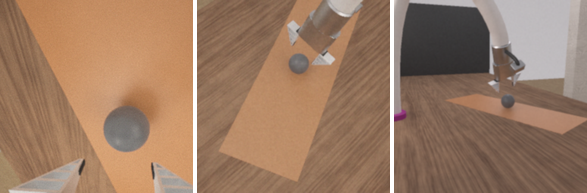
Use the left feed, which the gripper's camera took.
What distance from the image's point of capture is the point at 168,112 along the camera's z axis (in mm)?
181

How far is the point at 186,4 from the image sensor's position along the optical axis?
0.137 m

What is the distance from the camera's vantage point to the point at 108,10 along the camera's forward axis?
17.1 cm

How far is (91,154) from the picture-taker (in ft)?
0.972

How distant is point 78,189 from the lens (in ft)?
1.337

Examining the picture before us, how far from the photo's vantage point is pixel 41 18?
21.3cm

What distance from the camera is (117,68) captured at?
0.191m

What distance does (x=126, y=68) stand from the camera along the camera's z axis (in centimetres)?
18.6

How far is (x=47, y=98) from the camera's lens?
0.277 m
